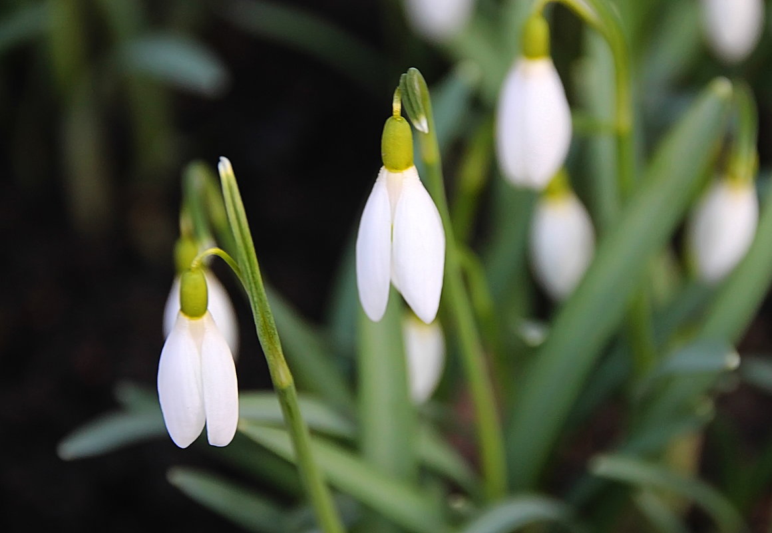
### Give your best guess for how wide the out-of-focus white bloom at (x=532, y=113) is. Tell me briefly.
The out-of-focus white bloom at (x=532, y=113): about 1.1 cm.

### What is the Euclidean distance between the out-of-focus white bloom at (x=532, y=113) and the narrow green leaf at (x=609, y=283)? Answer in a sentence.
I'd say 4.1 cm.

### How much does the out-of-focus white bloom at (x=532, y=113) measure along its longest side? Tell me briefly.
Looks like 2.5 cm.

